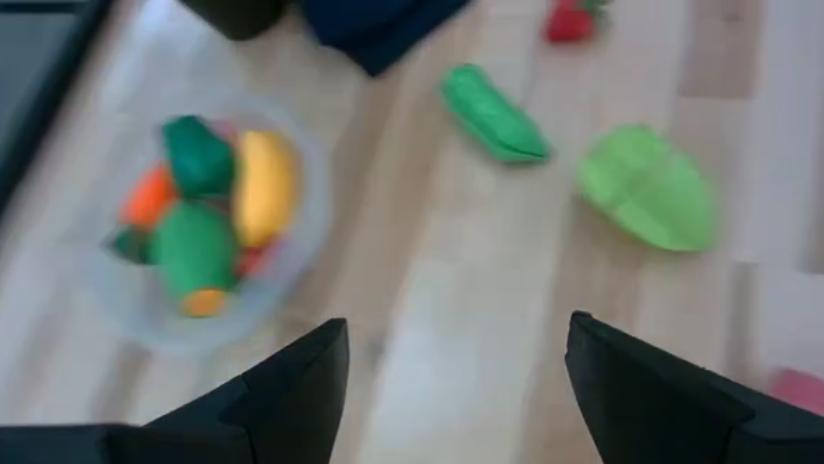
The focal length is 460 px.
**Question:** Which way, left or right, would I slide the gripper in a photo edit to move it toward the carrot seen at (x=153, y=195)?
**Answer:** left

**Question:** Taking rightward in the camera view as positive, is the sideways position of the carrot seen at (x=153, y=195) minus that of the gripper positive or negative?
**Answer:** negative

